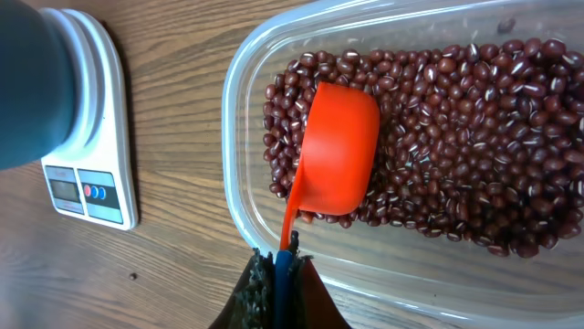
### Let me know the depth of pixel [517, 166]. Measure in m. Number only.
0.128

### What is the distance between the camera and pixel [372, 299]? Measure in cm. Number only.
19.4

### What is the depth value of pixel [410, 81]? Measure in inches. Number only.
5.6

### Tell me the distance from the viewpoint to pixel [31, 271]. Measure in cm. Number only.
46.0

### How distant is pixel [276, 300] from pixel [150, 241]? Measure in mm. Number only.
282

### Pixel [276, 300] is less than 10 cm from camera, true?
Yes.

